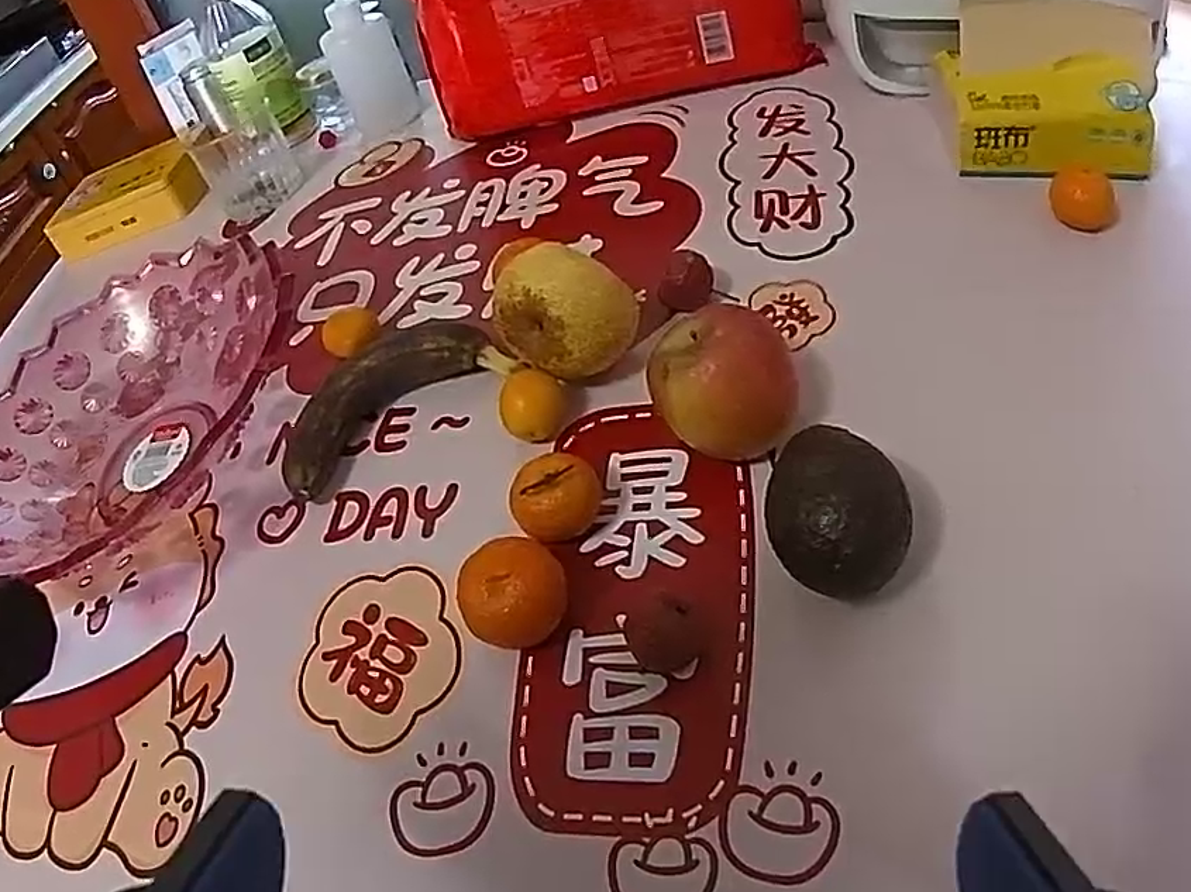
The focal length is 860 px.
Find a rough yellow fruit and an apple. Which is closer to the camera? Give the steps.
Rough yellow fruit: at (565, 312), depth ~ 39.3 cm
Apple: at (723, 375), depth ~ 35.2 cm
Comparison: 35.2 < 39.3
Answer: apple
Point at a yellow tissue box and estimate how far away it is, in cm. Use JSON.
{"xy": [1083, 109], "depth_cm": 42.1}
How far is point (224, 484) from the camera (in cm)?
46.4
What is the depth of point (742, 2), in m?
0.54
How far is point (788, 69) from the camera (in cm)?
58.9
